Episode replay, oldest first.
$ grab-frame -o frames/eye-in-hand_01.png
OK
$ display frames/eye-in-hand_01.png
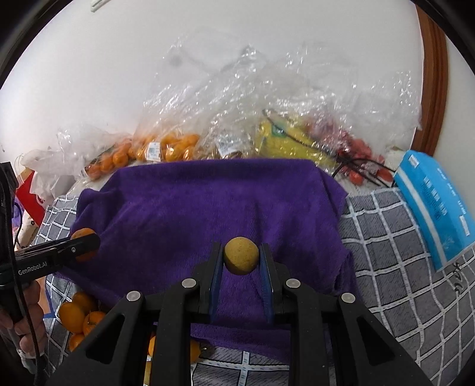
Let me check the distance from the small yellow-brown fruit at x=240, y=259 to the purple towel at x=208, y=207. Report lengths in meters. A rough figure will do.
around 0.13 m
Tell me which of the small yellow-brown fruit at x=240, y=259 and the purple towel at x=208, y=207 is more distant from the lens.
the purple towel
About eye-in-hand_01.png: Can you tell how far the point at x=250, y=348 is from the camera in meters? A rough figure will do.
around 0.10 m
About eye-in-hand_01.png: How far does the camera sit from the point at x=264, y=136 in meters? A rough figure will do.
around 0.27 m
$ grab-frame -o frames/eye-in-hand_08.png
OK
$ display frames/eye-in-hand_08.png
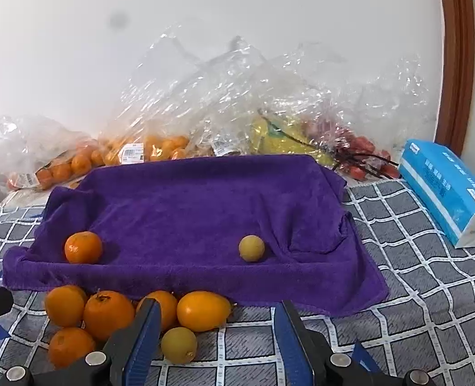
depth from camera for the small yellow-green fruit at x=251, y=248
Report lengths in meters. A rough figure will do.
around 0.25 m
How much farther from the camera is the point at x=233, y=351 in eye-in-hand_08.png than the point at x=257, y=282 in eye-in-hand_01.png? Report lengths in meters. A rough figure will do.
0.03 m
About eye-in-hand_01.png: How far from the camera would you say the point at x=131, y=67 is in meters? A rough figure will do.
around 0.28 m
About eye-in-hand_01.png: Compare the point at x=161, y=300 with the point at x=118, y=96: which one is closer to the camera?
the point at x=161, y=300
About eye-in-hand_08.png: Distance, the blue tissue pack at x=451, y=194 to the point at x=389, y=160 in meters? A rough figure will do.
around 0.15 m
